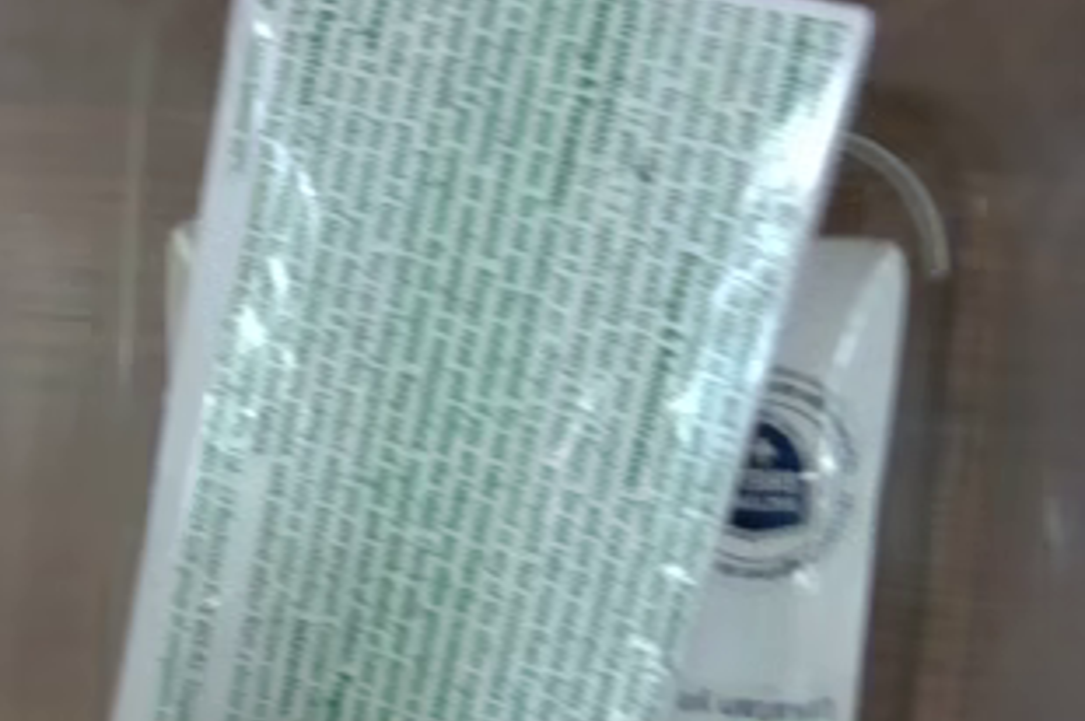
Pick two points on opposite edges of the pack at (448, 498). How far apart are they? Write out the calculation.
Real span ≈ 5.6 cm
Edge pixels: (161, 445), (708, 547)
Span in the image = √((708 - 161)² + (547 - 445)²) = 556 px
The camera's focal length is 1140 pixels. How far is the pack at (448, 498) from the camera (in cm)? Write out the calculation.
Depth = focal length × real span / span in the image = 1140 × 5.6 / 556 = 11.5 cm
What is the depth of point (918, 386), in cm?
19.1
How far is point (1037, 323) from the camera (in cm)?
18.6
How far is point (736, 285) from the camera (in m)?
0.107
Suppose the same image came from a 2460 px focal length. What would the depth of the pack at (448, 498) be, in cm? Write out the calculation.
Depth = focal length × real span / span in the image = 2460 × 5.6 / 556 = 24.8 cm
